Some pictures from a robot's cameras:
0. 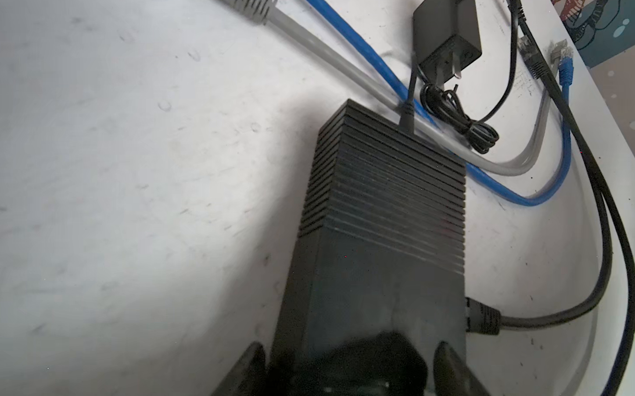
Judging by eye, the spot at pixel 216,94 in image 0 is 11.6cm from the camera.
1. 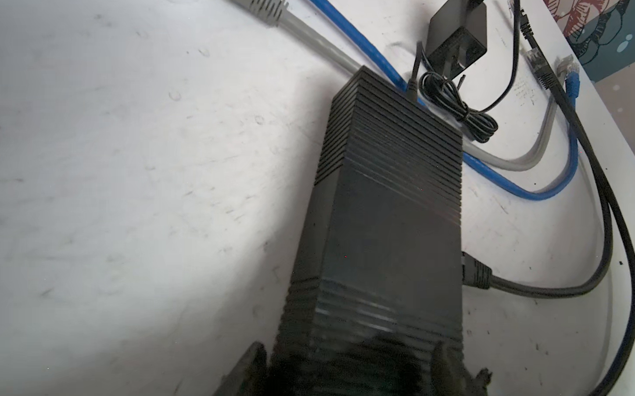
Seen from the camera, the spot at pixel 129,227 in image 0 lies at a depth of 9.4cm.
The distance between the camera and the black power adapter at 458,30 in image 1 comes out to 17.1cm.
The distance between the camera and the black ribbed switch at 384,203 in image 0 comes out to 10.9cm.
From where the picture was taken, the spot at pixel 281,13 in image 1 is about 13.6cm away.
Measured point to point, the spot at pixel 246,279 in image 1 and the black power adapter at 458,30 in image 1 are 17.8cm apart.
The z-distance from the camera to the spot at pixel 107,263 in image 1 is 9.2cm.
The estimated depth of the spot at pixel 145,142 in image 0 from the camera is 10.1cm.
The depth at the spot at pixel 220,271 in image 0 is 10.3cm.
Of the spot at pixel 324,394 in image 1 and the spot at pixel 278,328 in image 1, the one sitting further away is the spot at pixel 278,328 in image 1.
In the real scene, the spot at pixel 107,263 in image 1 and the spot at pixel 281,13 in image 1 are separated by 11.5cm, point to point.
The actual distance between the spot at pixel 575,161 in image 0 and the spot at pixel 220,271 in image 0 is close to 34.8cm.
